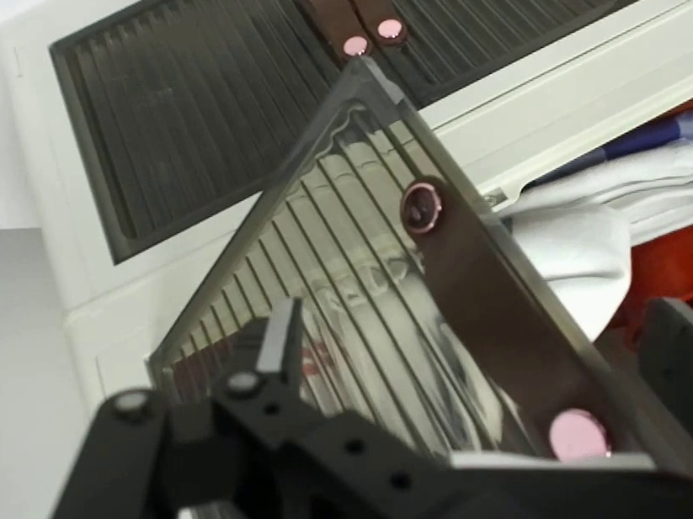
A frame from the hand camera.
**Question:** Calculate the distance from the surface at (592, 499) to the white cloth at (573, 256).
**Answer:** 0.251 m.

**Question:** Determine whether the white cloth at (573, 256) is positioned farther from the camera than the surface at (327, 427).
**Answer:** Yes.

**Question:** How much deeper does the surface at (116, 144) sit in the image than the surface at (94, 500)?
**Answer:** 0.295 m.

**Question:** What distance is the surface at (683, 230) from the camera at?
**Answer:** 0.376 m.

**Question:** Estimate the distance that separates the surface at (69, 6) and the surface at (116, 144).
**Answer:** 0.141 m.

